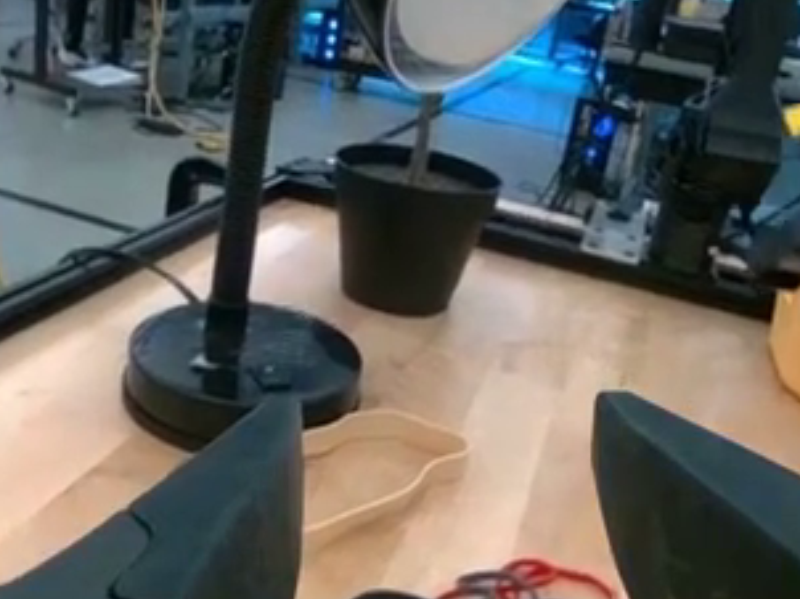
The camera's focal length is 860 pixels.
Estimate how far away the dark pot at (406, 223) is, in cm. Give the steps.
Actual size ≈ 9.4 cm
Opposite edges: (339, 219), (474, 244)
Size in pixels = √((474 - 339)² + (244 - 219)²) = 137 px
Depth = focal length × actual size / size in pixels = 860 × 9.4 / 137 = 59.0 cm
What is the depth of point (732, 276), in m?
0.74
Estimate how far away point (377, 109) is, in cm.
514.2
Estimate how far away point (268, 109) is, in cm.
43.5
